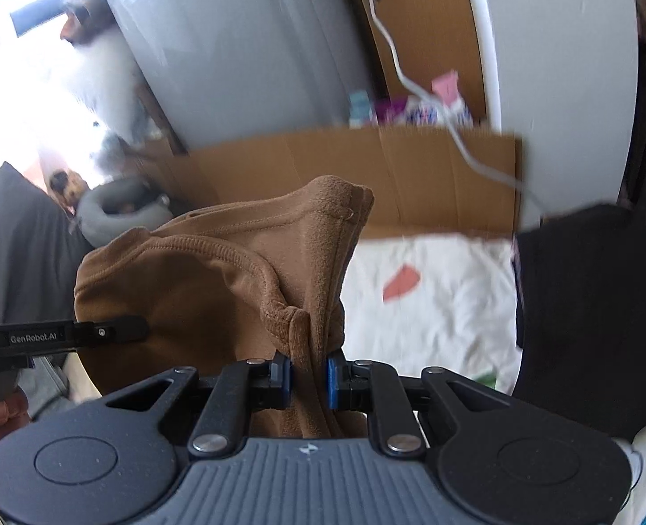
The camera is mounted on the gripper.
Input: Tell me the depth offset from the dark garment seen at x=590, y=314 to pixel x=522, y=258. Tell me briefly.
Output: Roughly 83 mm farther from the camera.
Input: How far back from the lens is the cardboard panel seen at x=425, y=176? Tell me briefly.
Output: The depth is 544 mm.
Input: Find the distance between the dark garment seen at x=590, y=314 and the cardboard panel seen at x=425, y=176. Tell me briefly.
Output: 354 mm
Input: What's the depth to pixel x=514, y=374? Tell me briefly.
Output: Approximately 381 mm.
